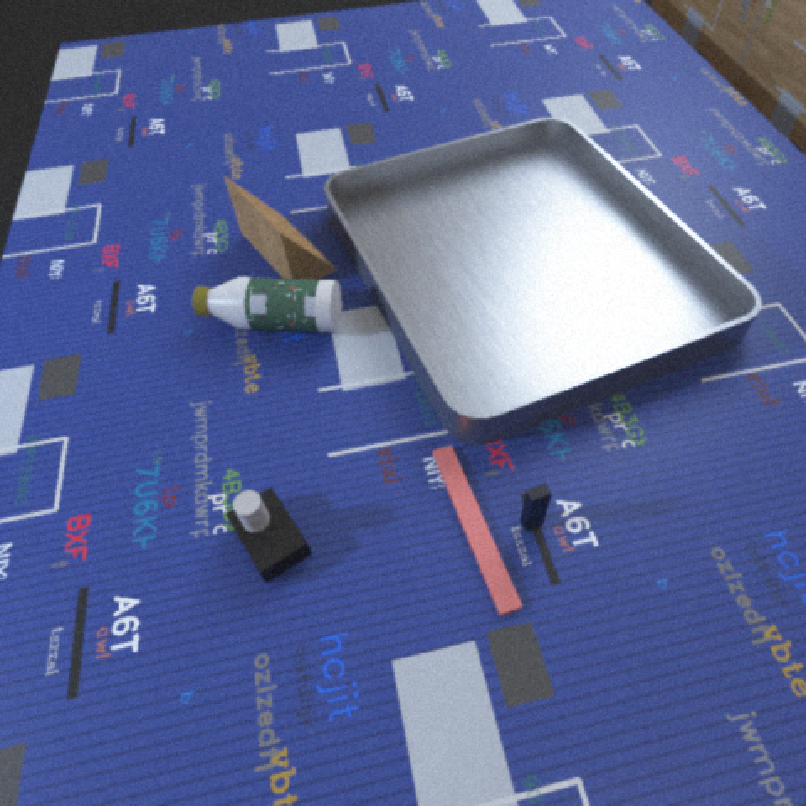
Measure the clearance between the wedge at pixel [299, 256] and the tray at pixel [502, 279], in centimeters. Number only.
1.9
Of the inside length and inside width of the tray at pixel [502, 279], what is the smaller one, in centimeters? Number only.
32.1
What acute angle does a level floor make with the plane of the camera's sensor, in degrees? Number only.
37
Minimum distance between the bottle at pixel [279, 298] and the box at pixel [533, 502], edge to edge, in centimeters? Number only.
25.9
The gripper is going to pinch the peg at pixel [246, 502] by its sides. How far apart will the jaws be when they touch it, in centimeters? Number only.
2.0
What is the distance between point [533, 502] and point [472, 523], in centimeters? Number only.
6.2
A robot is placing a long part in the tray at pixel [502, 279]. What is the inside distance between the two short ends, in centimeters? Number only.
38.1
